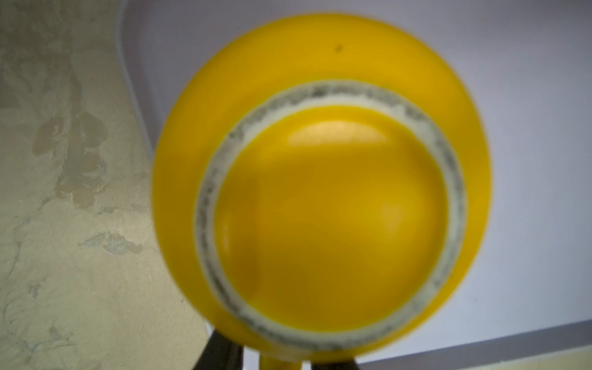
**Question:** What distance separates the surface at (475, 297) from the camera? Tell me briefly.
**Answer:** Approximately 17.5 cm.

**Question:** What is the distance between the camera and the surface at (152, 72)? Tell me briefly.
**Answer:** About 12.1 cm.

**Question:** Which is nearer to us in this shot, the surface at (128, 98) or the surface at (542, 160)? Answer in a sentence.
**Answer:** The surface at (128, 98) is closer.

